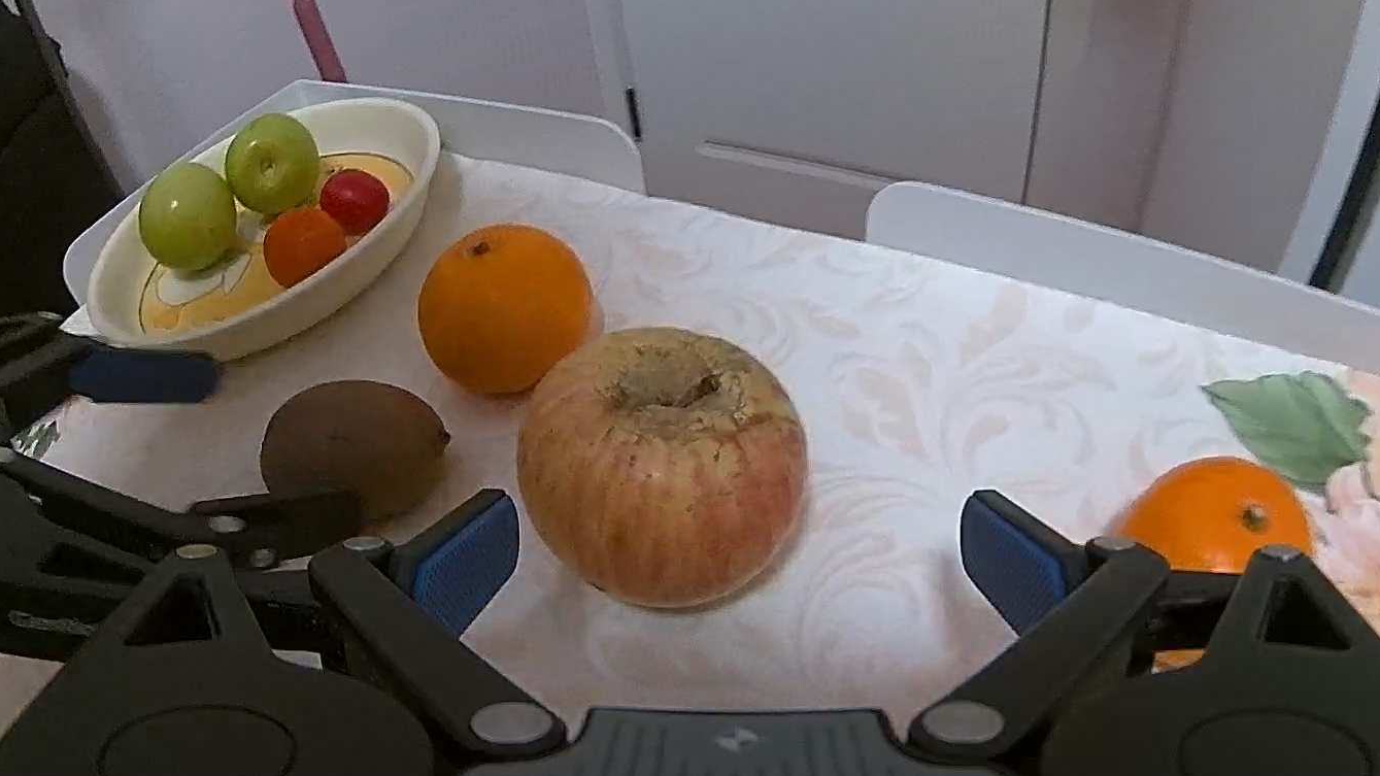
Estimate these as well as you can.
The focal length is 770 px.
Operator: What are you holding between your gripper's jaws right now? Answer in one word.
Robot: Nothing
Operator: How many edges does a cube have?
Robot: Twelve edges
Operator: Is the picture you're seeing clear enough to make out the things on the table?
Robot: Yes, the indoor lighting is soft and the image is a bit grainy, but the things on the table are easy to make out.
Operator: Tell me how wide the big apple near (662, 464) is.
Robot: I'd estimate 69 mm.
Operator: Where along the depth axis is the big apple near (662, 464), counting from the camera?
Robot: Around 162 mm.
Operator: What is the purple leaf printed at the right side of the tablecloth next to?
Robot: The leaf is green, beside a pinkish flower print.
